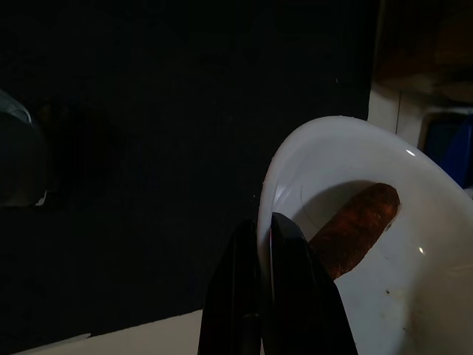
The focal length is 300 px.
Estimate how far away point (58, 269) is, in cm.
54.1
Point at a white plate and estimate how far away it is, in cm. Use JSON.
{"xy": [408, 295], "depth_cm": 16.4}
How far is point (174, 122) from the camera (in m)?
0.571
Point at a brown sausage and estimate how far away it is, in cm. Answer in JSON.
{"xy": [344, 240], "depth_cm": 13.0}
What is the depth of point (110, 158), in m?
0.541
